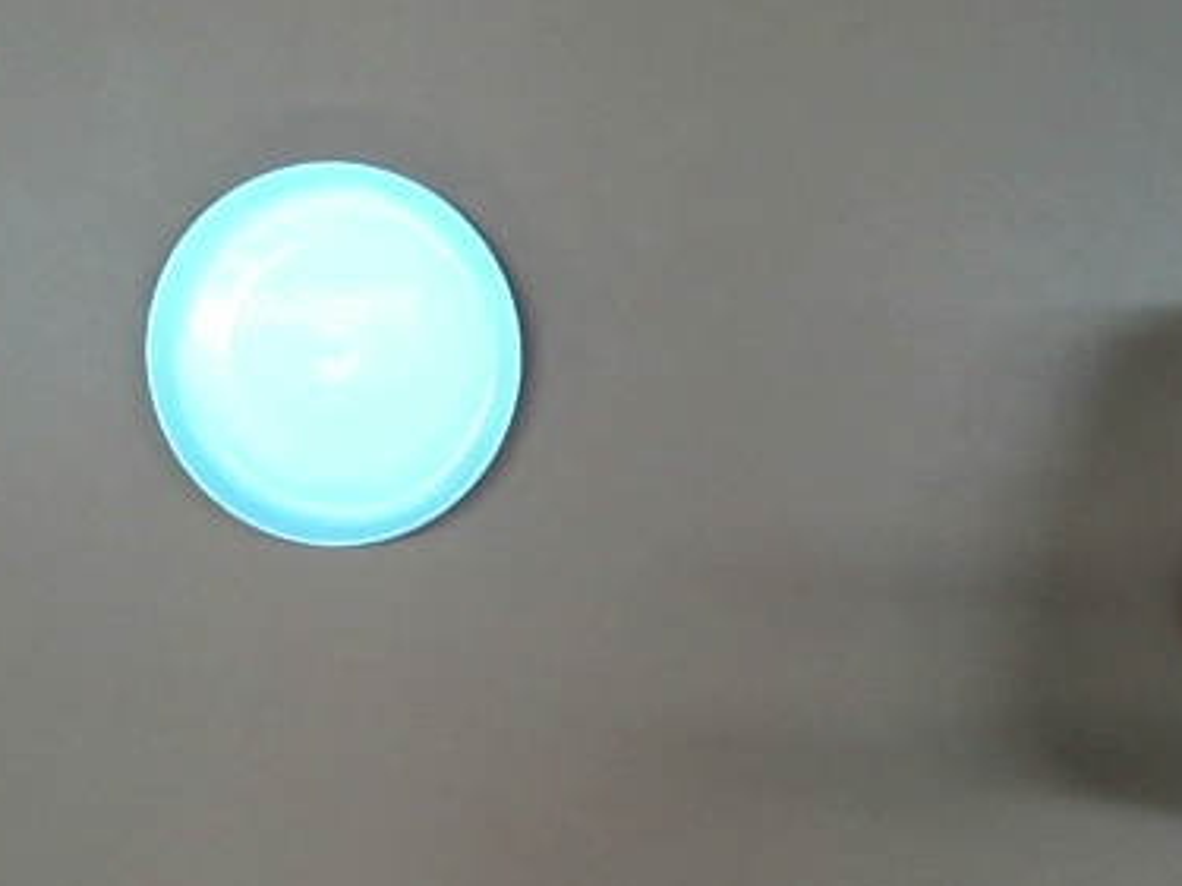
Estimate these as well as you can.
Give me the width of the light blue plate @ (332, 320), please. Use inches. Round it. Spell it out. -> Seven inches
